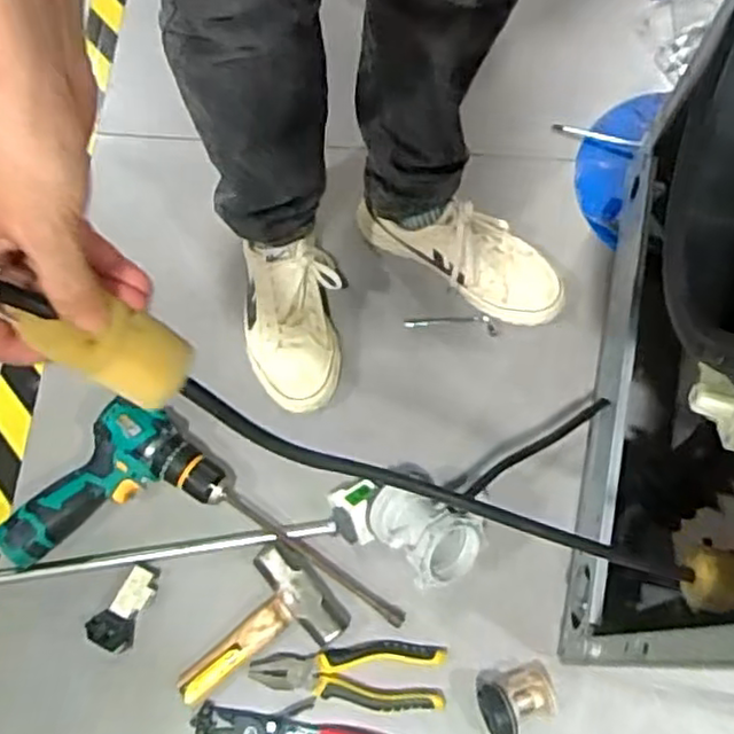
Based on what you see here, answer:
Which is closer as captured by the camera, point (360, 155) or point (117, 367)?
point (117, 367)

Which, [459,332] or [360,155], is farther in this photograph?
[360,155]

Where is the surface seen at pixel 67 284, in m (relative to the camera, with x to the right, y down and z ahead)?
(-0.120, -0.033, 0.306)

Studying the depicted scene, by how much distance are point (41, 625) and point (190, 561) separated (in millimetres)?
159

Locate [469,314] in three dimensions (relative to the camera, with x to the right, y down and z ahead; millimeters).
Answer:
(122, -62, 907)

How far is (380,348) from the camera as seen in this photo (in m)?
0.89

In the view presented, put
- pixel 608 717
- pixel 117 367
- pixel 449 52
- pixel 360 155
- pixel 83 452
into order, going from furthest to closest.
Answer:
pixel 360 155
pixel 83 452
pixel 608 717
pixel 449 52
pixel 117 367

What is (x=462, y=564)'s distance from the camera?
0.74m

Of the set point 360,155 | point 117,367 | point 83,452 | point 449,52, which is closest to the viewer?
point 117,367

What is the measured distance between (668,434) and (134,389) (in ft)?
2.24

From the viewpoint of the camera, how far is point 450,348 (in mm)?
892

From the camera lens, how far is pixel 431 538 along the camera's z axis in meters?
0.70

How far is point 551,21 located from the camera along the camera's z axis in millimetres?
1092

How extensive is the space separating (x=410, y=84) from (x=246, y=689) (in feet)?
1.98

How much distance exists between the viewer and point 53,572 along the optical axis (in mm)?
786

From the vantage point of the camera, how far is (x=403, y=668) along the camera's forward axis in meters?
0.76

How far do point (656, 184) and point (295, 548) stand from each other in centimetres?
57.1

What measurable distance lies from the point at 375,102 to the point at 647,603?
1.873 feet

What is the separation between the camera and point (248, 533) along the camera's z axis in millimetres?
806

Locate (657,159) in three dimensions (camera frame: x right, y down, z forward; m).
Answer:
(0.328, -0.233, 0.858)

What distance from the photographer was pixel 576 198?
0.96m

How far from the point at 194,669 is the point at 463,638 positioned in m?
0.27

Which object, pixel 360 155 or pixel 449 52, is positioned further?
pixel 360 155
